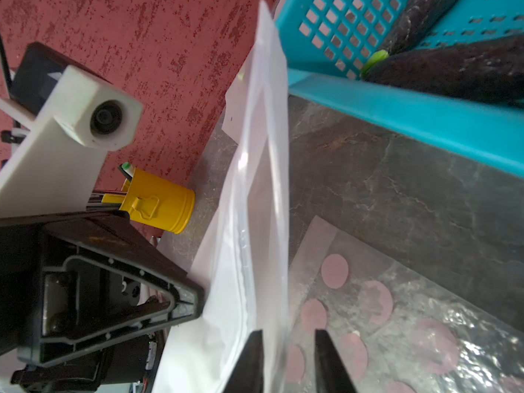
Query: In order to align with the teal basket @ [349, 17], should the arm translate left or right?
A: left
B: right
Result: B
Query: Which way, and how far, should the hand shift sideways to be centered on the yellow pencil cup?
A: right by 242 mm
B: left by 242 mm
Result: B
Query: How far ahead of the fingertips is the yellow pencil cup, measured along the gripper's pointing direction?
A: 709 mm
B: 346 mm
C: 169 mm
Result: B
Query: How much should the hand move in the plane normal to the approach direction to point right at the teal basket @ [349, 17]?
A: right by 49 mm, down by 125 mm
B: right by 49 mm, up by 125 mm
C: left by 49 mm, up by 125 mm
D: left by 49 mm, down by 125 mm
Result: B
